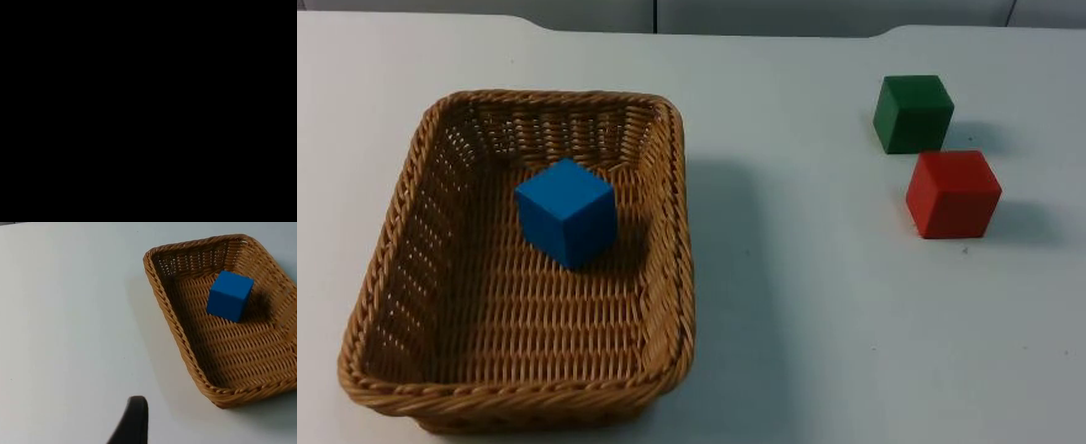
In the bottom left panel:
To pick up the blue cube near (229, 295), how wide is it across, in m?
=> 0.055
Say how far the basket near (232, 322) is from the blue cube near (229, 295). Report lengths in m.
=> 0.054
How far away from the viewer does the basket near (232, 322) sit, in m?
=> 0.529
